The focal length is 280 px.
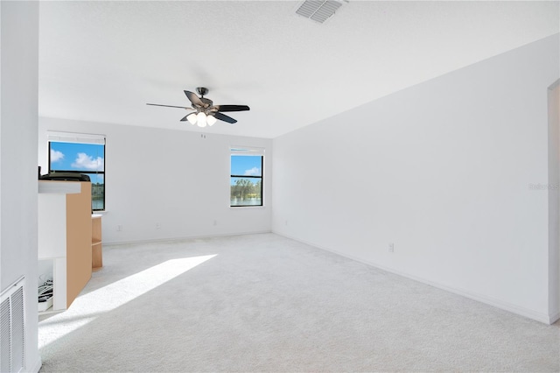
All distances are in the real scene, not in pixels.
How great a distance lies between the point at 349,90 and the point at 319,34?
1.45 m

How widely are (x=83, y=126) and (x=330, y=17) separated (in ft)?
17.2

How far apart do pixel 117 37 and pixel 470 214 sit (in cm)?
378

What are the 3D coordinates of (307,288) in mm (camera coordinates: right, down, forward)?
(315, 1163, 3172)

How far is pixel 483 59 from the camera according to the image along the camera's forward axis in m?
2.80

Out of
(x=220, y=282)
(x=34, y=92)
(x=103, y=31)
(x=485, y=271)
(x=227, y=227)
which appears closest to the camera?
(x=34, y=92)

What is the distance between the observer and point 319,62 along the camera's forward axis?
9.34 feet

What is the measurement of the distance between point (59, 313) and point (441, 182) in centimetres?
412

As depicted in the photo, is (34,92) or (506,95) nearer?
(34,92)

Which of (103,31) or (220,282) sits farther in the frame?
(220,282)

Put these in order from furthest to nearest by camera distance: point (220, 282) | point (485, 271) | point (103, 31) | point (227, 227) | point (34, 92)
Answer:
point (227, 227)
point (220, 282)
point (485, 271)
point (103, 31)
point (34, 92)

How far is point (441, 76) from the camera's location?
320 centimetres

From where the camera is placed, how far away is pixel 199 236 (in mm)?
6324

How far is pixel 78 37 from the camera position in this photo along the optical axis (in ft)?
7.79

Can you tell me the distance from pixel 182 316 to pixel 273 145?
517cm

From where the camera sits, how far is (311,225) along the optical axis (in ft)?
18.1

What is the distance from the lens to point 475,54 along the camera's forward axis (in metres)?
2.69

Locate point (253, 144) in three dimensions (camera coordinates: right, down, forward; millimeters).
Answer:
(-661, -1030, 6887)

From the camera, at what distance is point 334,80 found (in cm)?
334

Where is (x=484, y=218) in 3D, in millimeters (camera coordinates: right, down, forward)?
(2063, 322, 2807)

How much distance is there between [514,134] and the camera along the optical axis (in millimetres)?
2596

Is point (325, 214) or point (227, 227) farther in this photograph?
point (227, 227)

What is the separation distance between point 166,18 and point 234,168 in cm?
483
